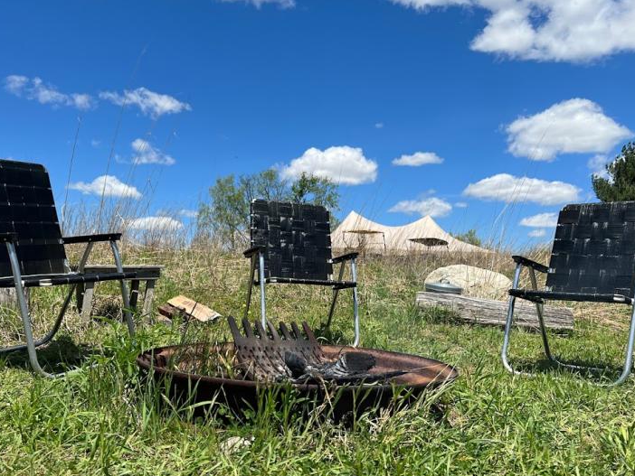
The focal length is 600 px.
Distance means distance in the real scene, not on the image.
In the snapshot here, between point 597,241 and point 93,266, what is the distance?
3.52 m

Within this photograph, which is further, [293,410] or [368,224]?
[368,224]

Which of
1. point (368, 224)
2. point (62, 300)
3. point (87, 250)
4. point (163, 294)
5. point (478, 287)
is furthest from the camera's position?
point (368, 224)

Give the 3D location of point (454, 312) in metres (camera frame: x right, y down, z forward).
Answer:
(1.28, 0.70, 5.56)

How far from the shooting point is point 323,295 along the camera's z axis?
6.19 m

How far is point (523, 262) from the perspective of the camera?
11.6 ft

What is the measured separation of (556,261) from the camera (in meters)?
4.00

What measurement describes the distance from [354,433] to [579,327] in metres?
4.58

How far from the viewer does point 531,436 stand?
77.6 inches

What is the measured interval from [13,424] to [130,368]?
0.42 meters

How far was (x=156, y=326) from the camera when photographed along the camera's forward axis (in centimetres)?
418

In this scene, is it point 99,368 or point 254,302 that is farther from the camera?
point 254,302

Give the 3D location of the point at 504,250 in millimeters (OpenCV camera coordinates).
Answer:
(2589, 180, 8281)

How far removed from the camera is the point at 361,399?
1972mm

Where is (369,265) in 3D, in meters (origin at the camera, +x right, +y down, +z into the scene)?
(0.69, 0.36, 7.91)

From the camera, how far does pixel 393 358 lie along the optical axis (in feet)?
8.59

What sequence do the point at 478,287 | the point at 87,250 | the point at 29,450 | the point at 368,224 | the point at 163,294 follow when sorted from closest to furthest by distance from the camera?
the point at 29,450, the point at 87,250, the point at 163,294, the point at 478,287, the point at 368,224

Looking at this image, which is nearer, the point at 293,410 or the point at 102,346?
the point at 293,410

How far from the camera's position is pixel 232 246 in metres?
7.82

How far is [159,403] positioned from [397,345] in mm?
2344

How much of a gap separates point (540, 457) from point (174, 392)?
1.23 m

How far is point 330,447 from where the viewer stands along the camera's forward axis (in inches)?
73.7

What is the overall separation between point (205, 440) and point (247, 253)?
205 centimetres
